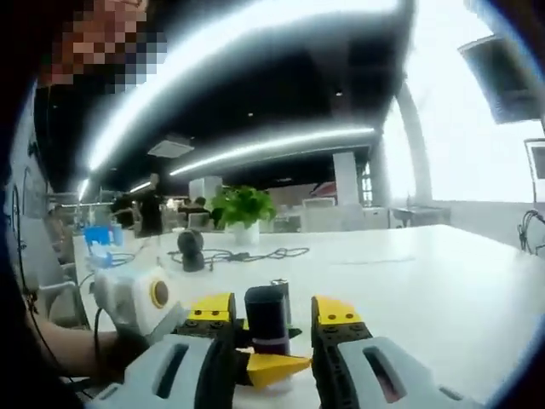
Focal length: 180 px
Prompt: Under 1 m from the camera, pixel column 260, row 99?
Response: Nope.

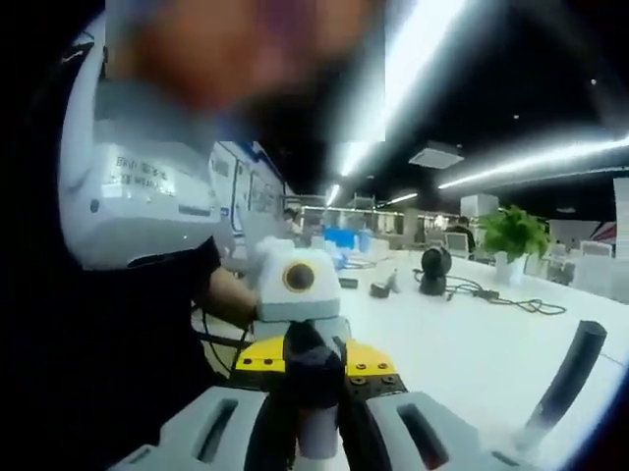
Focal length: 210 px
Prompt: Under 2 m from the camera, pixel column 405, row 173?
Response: Nope.

